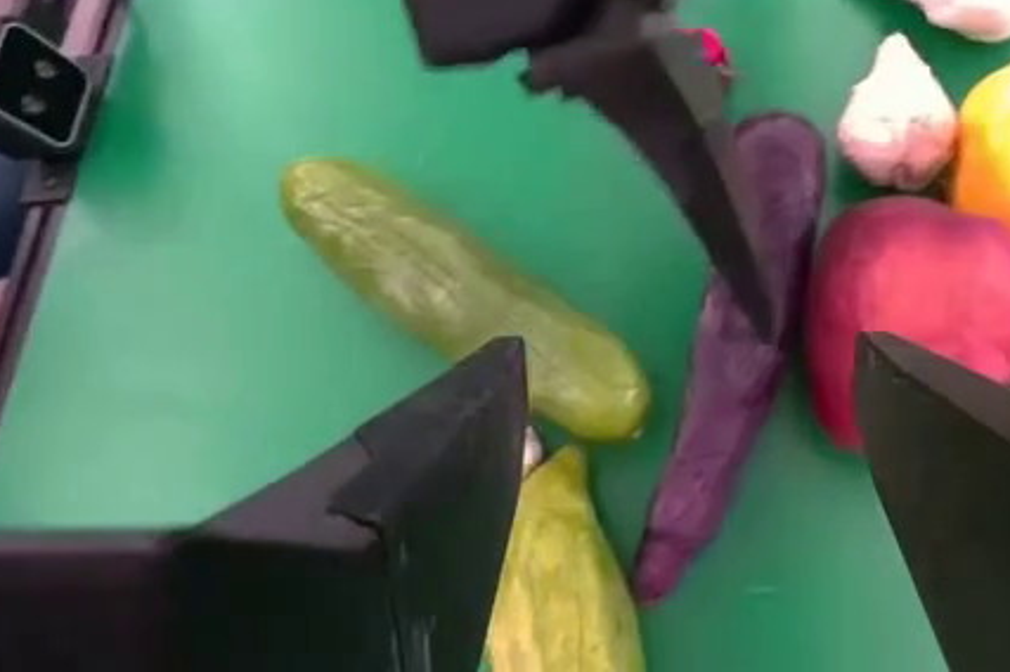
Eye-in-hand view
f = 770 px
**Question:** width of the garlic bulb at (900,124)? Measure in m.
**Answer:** ~0.039 m

